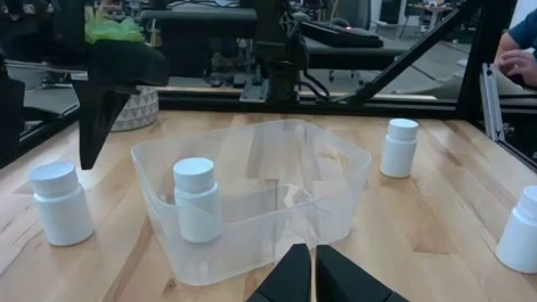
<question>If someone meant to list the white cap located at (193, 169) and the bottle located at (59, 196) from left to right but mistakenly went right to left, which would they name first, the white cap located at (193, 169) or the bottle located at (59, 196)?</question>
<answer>The white cap.</answer>
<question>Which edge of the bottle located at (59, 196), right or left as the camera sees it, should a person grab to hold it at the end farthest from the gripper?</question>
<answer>Left.</answer>
